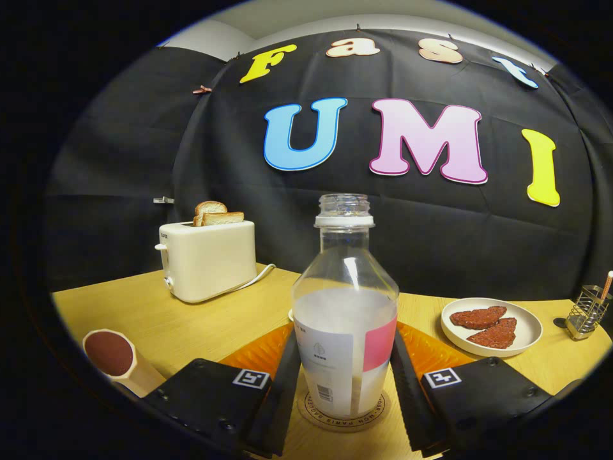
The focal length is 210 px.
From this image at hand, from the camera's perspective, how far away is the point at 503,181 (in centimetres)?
36.0

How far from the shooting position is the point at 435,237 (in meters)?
0.472

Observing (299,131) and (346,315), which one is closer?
(346,315)

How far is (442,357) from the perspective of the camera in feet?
0.233

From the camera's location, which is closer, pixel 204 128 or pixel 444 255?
pixel 444 255

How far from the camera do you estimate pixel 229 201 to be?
32.20 inches

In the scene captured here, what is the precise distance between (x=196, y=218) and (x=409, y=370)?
18.73 inches

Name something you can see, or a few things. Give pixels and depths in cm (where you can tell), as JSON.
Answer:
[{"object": "orange mat", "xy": [264, 350], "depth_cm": 10.1}, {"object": "wooden table", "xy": [171, 326]}]

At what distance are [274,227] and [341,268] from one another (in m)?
0.627

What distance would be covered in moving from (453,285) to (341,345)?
21.19 inches

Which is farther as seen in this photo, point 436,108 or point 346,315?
point 436,108

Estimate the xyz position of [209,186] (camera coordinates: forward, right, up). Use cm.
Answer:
(88.5, -45.8, 22.7)

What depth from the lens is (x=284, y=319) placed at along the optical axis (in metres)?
0.310

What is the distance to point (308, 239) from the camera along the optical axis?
0.654 meters

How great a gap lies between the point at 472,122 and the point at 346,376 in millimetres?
702

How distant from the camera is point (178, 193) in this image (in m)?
0.959

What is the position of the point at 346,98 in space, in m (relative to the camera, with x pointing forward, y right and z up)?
(0.561, 0.103, 0.509)

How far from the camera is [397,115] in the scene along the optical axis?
0.490 meters
